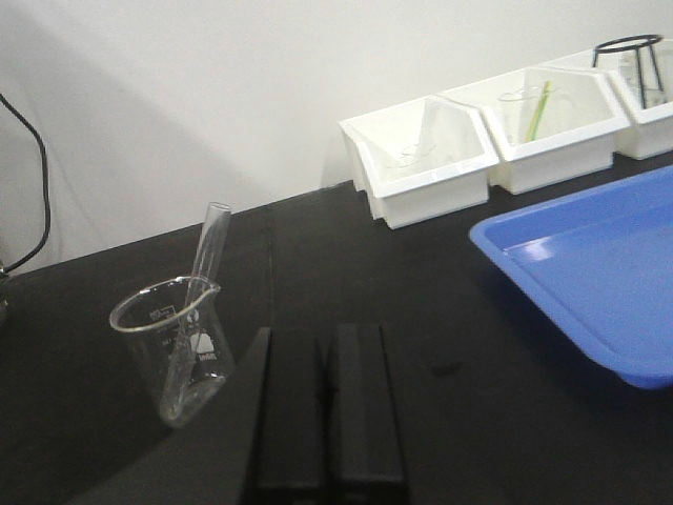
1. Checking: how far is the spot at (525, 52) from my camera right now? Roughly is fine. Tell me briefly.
It's 86 cm away.
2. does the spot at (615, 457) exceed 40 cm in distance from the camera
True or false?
False
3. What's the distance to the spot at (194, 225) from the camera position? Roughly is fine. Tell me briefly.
Depth: 89 cm.
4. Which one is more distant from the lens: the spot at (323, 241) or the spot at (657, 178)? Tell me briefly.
Looks like the spot at (323, 241).
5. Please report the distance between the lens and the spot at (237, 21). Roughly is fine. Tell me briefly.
79 cm.
